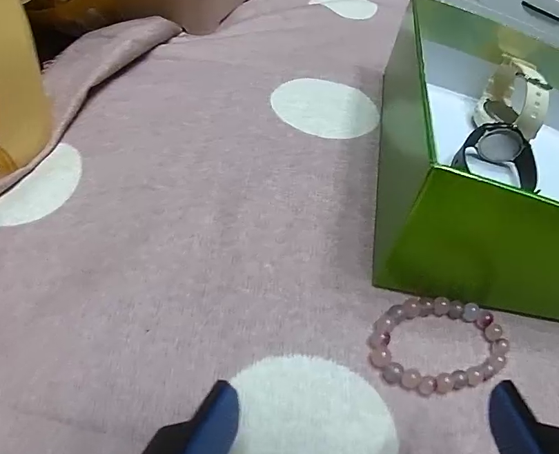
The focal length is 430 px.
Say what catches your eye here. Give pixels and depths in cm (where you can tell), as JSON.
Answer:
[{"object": "green box", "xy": [535, 259], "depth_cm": 14.9}, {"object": "pink bead bracelet", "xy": [440, 346]}]

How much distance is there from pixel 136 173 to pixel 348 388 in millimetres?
151

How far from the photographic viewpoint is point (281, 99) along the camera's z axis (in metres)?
0.272

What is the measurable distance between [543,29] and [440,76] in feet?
5.859

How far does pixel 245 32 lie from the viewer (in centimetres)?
33.4

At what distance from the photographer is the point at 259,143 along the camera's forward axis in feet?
0.787

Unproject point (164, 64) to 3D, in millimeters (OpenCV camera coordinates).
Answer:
(-88, -119, 289)

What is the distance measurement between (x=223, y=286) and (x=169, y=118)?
0.123m

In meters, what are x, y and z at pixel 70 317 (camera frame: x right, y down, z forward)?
(-0.090, 0.035, 0.161)

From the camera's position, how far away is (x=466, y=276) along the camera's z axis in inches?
6.56

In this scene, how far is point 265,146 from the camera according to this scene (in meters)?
0.240

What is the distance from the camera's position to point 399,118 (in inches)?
7.89

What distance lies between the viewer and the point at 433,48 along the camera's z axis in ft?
0.937

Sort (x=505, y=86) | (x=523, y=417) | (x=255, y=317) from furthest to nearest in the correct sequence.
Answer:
(x=505, y=86)
(x=255, y=317)
(x=523, y=417)

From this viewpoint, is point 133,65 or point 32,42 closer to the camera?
point 32,42

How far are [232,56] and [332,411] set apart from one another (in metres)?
0.259

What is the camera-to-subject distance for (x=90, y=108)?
0.249 metres

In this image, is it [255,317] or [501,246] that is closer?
[501,246]
